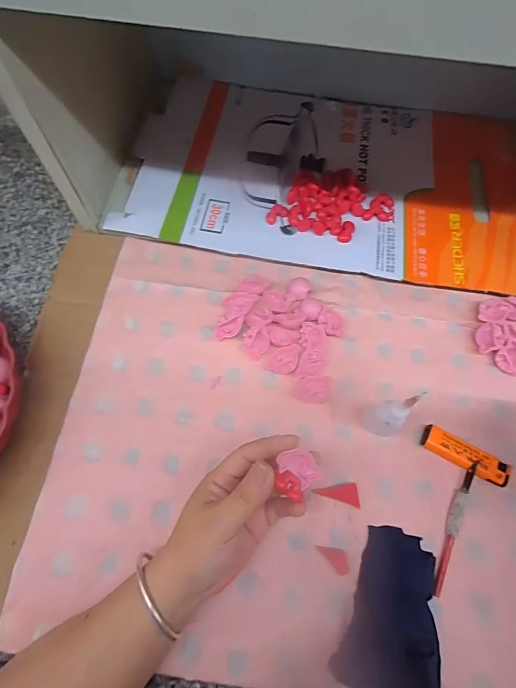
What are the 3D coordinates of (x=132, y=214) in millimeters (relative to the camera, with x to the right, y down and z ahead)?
(-149, -154, 408)

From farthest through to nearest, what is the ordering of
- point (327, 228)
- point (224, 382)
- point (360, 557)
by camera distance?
point (327, 228), point (224, 382), point (360, 557)

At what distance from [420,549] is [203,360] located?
26.8 cm

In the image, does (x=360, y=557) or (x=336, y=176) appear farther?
(x=336, y=176)

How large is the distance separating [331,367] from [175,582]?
232 millimetres

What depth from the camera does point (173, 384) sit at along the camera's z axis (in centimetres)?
35.4

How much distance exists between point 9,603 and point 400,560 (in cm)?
32.7

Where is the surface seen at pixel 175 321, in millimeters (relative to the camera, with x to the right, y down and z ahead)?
(-91, -24, 378)

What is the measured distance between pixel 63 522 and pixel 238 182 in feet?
1.365

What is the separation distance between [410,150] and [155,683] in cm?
64.4

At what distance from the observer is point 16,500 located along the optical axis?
308mm

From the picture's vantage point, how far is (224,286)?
0.396 meters

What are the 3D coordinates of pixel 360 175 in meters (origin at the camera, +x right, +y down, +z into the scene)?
(0.138, -0.225, 0.457)

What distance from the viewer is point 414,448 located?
0.335m

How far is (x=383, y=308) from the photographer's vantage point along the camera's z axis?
1.285 ft

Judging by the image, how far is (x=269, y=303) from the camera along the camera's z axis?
377 mm

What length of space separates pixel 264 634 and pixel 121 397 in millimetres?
242

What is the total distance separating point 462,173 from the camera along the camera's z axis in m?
0.463

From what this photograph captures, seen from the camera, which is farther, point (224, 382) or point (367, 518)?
point (224, 382)

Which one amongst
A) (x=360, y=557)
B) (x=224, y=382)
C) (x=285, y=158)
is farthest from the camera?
(x=285, y=158)

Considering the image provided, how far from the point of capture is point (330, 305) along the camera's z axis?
380mm

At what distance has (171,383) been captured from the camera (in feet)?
1.162
